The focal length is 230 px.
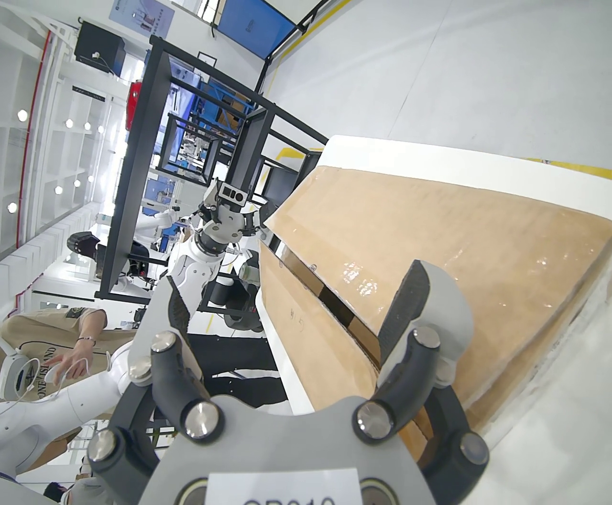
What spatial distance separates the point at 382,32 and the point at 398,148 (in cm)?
181.5

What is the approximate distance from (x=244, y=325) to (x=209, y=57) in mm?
3906

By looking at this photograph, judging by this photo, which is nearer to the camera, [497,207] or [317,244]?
[497,207]

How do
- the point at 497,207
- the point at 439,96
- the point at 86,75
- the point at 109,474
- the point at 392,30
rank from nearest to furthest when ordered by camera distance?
the point at 109,474 < the point at 497,207 < the point at 439,96 < the point at 392,30 < the point at 86,75

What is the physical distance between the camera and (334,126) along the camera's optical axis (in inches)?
70.00

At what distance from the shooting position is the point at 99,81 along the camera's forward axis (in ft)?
11.434

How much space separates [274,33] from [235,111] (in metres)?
3.208

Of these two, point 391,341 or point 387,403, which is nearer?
point 387,403

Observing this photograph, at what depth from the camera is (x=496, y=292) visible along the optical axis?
0.124 meters

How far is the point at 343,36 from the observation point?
77.77 inches

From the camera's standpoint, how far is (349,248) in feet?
0.647

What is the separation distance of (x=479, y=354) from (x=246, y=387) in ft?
3.745

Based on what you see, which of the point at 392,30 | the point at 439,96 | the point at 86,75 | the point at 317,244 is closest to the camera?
the point at 317,244

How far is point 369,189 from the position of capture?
235mm

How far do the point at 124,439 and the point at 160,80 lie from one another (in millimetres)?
901

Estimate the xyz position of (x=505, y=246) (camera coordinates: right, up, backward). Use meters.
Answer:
(0.133, 0.004, -0.140)

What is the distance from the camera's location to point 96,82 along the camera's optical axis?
3.483 meters

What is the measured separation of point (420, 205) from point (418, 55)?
1.628 meters

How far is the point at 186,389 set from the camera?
66 mm

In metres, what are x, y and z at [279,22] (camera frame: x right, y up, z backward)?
(-0.219, 3.034, -2.850)

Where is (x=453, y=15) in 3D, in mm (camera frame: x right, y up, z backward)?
(834, 1258, -1070)

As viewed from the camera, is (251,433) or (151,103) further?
(151,103)

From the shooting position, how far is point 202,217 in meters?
0.417
